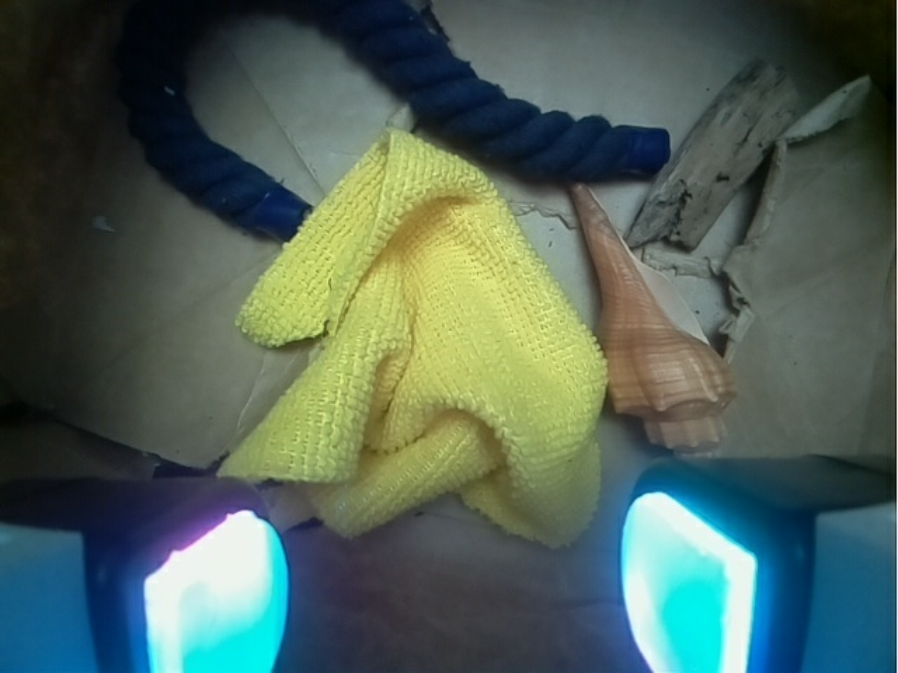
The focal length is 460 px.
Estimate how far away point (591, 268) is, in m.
0.12
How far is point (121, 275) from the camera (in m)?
0.13
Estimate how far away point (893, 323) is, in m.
0.12
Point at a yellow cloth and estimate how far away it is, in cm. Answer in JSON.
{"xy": [456, 377], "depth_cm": 9.1}
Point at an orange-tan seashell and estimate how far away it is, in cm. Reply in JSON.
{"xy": [668, 379], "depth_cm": 10.0}
